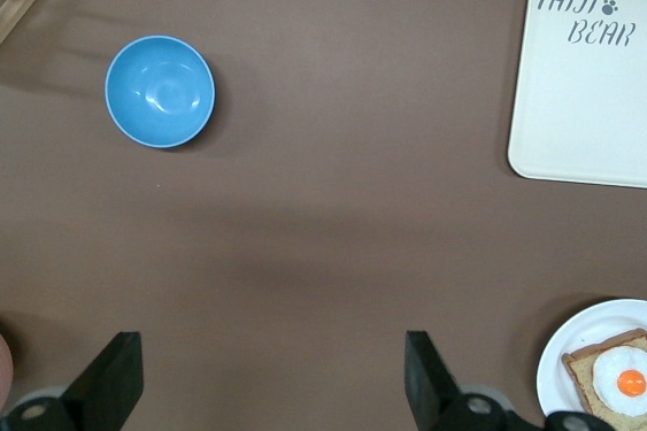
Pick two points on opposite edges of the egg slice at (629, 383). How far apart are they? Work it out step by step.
Physical span ~ 9.1 cm
Edge pixels: (629, 346), (629, 415)
Span in the image = 415 - 346 = 69 px
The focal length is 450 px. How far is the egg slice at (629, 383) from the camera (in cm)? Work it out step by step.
Depth = focal length * physical span / span in the image = 450 * 9.1 / 69 = 59.3 cm
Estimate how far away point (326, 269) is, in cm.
61.0
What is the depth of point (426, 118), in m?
0.585
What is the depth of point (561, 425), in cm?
9.5
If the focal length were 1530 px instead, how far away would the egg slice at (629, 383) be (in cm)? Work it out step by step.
Depth = focal length * physical span / span in the image = 1530 * 9.1 / 69 = 201.8 cm
